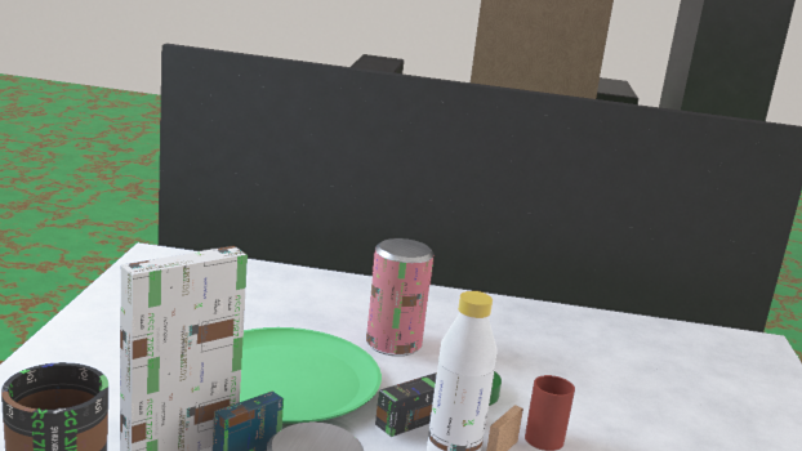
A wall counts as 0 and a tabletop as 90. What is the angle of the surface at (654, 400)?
90°

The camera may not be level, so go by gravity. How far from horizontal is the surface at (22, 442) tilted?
89°

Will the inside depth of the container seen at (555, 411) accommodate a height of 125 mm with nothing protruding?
No

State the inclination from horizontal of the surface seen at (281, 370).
0°

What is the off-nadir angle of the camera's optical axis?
71°

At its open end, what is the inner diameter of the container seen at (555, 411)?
36 mm

